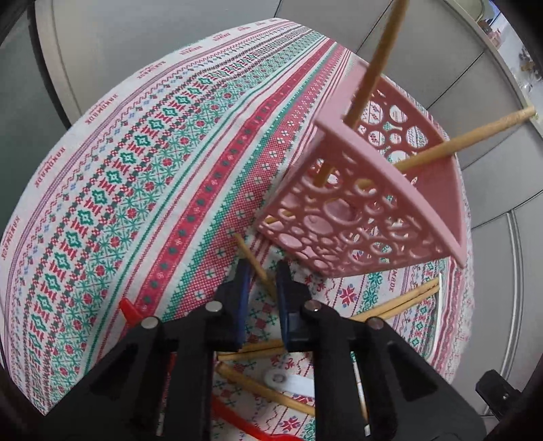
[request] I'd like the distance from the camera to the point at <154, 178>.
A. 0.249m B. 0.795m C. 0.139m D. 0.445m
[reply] C. 0.139m
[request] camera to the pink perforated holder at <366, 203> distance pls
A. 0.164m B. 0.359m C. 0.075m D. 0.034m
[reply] C. 0.075m
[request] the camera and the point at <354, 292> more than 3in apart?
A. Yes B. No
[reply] A. Yes
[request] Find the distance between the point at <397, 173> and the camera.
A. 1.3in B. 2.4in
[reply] B. 2.4in
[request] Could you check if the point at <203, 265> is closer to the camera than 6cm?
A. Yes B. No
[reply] B. No
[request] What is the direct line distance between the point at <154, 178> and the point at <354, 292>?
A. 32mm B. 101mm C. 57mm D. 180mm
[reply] D. 180mm
